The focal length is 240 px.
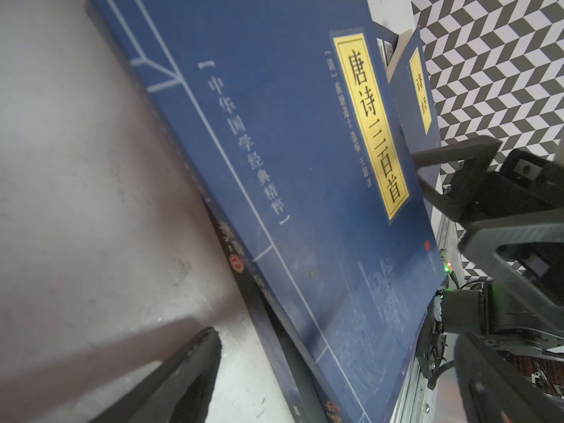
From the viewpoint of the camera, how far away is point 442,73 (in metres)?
0.450

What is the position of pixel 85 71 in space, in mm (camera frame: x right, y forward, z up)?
(-61, 86, 41)

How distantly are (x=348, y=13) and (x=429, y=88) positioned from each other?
0.270 meters

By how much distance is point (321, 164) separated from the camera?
110mm

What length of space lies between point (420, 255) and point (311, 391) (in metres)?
0.115

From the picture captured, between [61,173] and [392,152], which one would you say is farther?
[392,152]

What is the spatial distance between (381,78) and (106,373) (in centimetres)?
18.2

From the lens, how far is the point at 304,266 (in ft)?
0.331

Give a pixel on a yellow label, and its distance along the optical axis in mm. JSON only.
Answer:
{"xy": [369, 119], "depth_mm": 136}

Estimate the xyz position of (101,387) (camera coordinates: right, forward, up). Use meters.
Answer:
(-0.054, 0.079, -0.050)

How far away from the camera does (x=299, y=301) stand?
3.88 inches

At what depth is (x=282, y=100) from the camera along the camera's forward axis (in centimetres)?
9.7

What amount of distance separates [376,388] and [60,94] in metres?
0.177

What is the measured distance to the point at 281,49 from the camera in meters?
0.098

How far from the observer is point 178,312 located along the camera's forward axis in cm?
9.8

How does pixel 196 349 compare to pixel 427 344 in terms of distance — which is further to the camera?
pixel 427 344

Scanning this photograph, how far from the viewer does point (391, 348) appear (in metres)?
0.138

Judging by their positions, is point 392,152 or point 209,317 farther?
point 392,152
